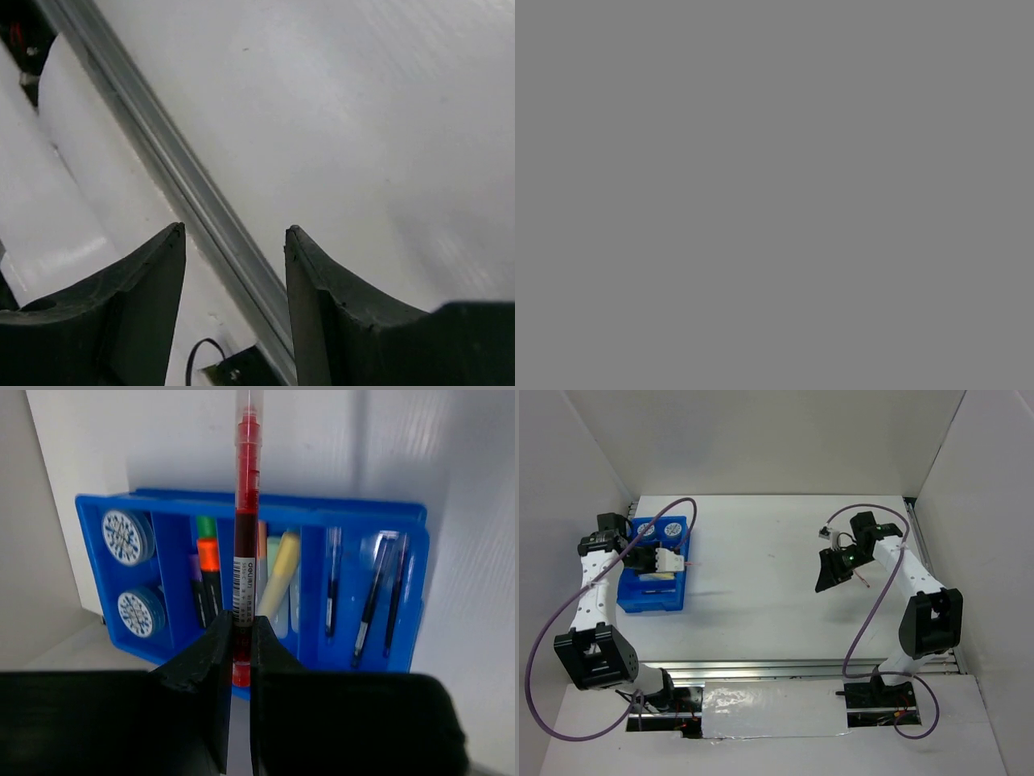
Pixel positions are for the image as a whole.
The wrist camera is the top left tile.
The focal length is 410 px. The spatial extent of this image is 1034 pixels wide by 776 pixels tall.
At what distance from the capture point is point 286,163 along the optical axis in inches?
12.49

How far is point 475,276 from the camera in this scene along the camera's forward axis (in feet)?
0.833

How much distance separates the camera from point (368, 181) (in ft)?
0.916

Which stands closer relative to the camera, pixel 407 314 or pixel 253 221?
pixel 407 314

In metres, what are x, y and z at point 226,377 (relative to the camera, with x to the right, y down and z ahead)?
(-0.033, 0.192, 0.427)

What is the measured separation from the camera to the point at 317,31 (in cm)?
27.0

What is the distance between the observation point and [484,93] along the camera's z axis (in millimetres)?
222

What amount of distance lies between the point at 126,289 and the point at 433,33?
0.222 meters

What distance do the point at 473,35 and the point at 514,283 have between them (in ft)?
0.474

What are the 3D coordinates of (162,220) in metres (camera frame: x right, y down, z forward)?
(-0.100, 0.028, 0.426)

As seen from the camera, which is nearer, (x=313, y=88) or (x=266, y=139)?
(x=313, y=88)

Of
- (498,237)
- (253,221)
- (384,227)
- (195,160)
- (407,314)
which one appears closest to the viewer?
(407,314)

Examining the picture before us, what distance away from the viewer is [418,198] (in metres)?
0.261

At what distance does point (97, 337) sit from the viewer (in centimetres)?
6.7

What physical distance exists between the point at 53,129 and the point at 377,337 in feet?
1.843

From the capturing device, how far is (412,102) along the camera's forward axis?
0.247 metres

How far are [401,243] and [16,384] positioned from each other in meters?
0.261

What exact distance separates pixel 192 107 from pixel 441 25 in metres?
0.213

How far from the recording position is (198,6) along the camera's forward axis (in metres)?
0.325

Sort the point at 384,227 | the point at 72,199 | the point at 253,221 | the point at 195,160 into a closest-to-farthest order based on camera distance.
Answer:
the point at 384,227 < the point at 253,221 < the point at 195,160 < the point at 72,199

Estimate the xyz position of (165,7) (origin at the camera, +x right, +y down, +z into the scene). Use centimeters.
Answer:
(-8.1, -16.3, 34.8)

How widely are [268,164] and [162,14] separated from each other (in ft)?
0.547

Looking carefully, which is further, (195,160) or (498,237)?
(195,160)
